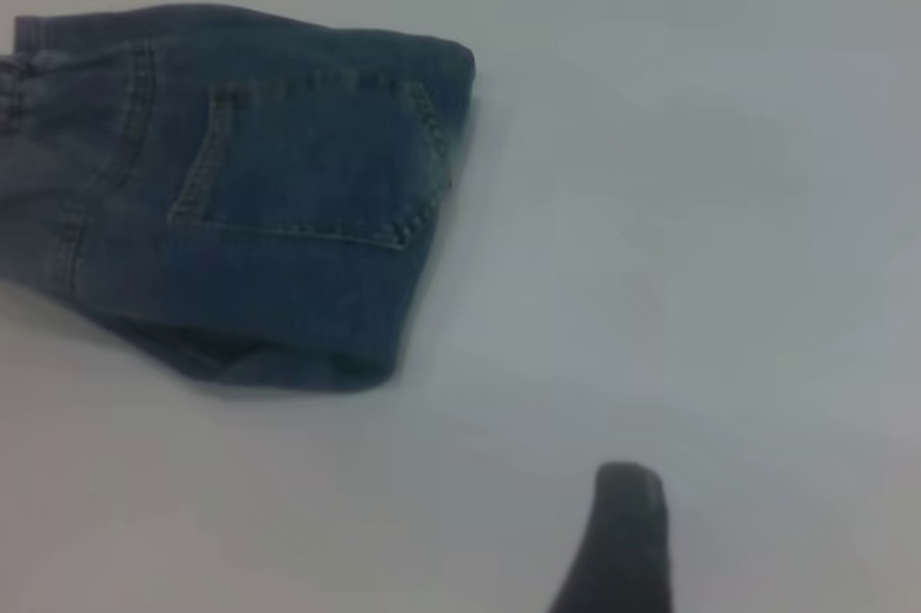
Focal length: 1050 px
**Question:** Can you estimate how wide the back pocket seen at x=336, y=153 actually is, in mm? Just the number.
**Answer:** 123

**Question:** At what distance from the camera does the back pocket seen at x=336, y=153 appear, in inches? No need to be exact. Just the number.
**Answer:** 21

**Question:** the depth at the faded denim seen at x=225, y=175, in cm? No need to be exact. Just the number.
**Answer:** 51

